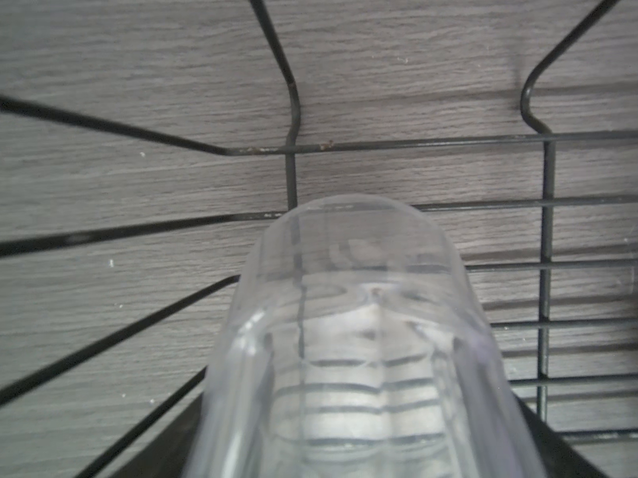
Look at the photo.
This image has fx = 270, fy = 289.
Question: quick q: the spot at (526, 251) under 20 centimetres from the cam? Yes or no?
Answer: Yes.

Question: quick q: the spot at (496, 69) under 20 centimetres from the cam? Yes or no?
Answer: Yes.

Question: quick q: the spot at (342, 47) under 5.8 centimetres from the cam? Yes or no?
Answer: No.

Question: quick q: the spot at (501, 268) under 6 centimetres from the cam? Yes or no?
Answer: No.

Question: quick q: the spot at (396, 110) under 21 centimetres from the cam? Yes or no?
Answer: Yes.

